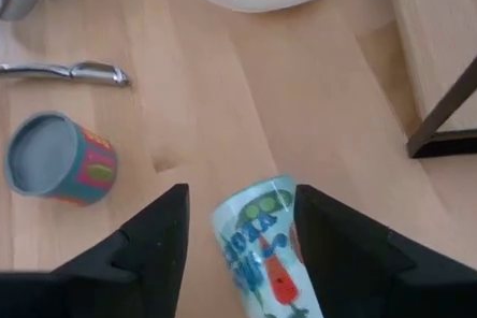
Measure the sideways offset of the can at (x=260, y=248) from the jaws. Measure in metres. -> 0.014 m to the right, roughly.
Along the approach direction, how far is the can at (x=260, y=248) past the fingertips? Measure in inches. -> That'd be 2.3 in.
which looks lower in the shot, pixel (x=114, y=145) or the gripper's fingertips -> In the shot, the gripper's fingertips appear lower than pixel (x=114, y=145).
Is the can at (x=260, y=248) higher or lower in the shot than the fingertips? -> The can at (x=260, y=248) is lower in the shot.
